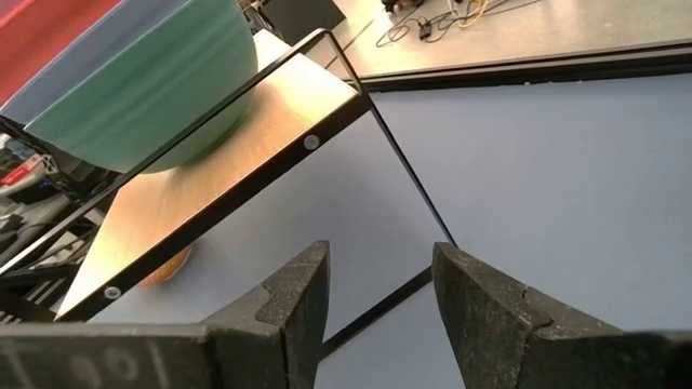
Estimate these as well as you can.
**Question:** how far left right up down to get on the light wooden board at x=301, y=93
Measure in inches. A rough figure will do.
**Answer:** 2 to the left / 2 up

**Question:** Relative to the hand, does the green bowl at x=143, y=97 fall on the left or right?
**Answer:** left

